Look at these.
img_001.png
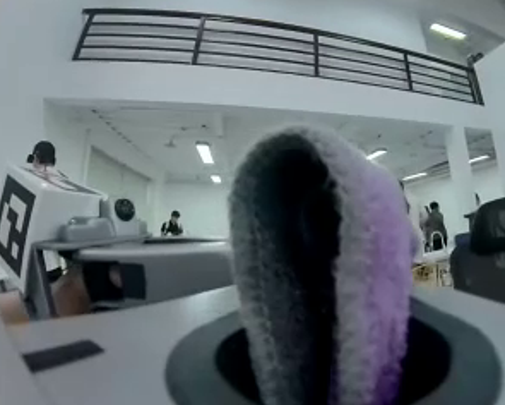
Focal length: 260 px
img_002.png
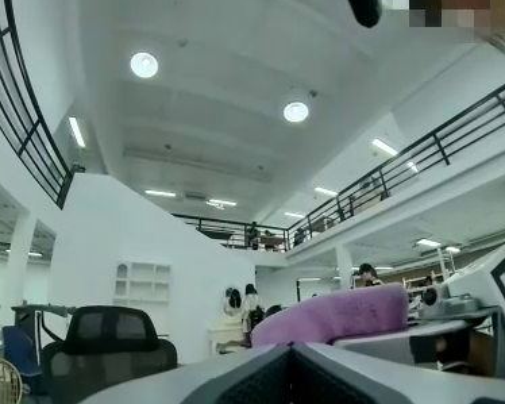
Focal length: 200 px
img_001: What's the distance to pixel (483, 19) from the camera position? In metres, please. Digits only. 2.8
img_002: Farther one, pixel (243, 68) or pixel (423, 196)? pixel (243, 68)
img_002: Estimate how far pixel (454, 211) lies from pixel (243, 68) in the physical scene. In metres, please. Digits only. 5.0
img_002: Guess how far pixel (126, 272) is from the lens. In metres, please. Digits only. 3.0
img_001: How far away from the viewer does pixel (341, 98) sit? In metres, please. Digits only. 2.6
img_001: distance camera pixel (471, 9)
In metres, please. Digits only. 2.8
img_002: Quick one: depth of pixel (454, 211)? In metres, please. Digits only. 2.4
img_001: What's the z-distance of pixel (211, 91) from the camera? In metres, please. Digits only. 2.5
